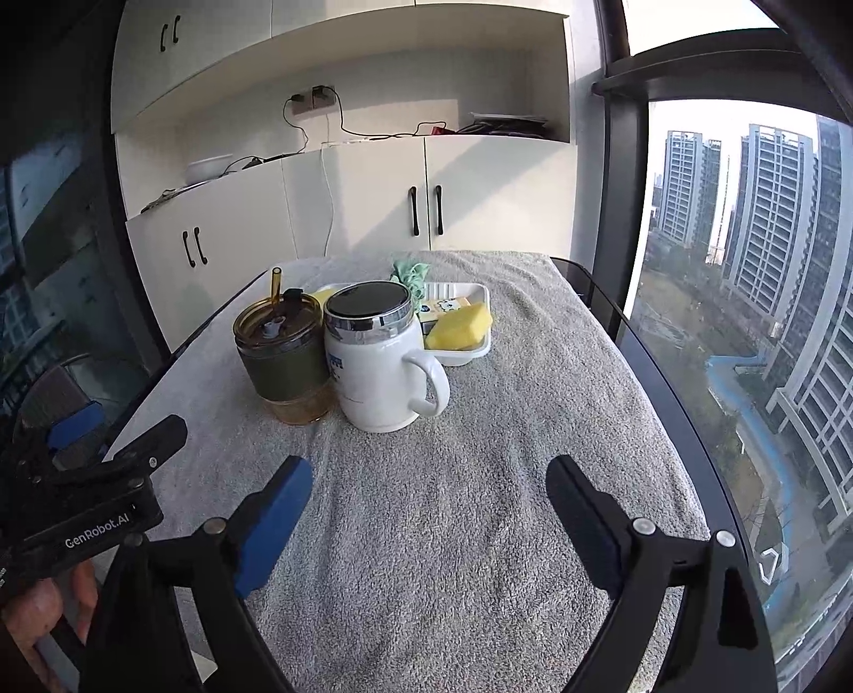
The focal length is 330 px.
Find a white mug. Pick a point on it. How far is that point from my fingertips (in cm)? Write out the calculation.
Where the fingertips would meet: at (430, 459), depth ≈ 12.9 cm
White mug: at (380, 367), depth ≈ 25.5 cm
Forward = object depth - fingertip depth = 25.5 - 12.9 = 12.6 cm
Right of the fingertips ≈ -3.8 cm
Down from the fingertips ≈ -3.9 cm
Straight-line distance = √(forward² + right² + down²) = √(12.6² + (-3.8)² + (-3.9)²) = 13.7 cm
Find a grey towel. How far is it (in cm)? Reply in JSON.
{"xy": [431, 569], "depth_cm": 19.6}
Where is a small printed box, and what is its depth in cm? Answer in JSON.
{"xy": [431, 311], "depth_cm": 42.5}
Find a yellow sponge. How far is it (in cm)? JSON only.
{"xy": [463, 328], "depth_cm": 35.9}
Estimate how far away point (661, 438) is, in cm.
26.3
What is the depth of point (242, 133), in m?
0.900
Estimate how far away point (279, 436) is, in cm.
29.8
